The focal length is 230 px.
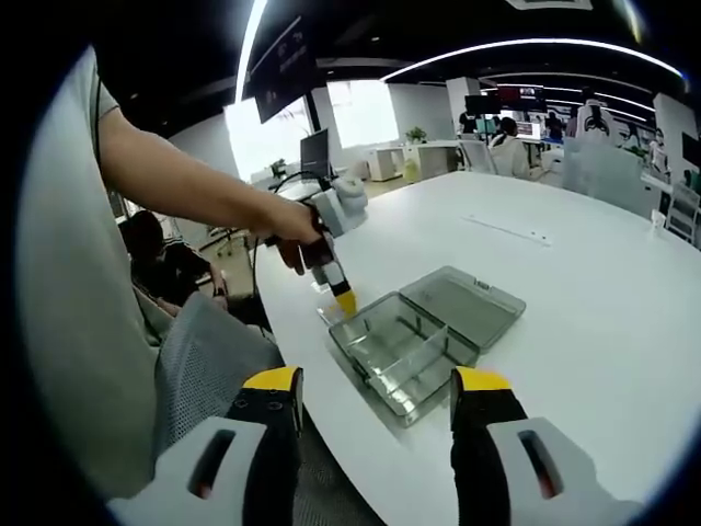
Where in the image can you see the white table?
(592,296)

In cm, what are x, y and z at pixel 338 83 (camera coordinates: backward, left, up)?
(-391.1, 67.0, 404.2)

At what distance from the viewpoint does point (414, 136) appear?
12.451ft

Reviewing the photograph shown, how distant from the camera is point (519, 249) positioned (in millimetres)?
439

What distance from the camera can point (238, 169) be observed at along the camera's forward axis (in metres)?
3.606

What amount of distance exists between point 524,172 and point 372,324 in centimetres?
201.6

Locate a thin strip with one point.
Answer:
(504, 228)

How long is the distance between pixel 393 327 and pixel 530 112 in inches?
128.74

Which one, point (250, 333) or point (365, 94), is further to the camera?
point (365, 94)

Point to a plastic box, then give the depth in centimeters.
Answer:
(397, 349), 30.7 centimeters

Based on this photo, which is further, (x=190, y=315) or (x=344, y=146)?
(x=344, y=146)

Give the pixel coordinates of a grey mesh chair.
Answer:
(208,362)

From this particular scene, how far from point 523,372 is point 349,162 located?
16.978ft

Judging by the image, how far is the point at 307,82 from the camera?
0.625 meters

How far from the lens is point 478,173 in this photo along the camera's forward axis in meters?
1.119

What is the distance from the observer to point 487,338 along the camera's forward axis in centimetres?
26.2

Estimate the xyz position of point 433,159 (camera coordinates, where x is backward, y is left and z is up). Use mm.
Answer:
(-3752, -1156, 1930)

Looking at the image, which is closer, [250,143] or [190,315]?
[190,315]

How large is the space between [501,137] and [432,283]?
78.86 inches

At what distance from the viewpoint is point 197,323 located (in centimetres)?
23.3

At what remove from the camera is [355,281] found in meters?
0.472
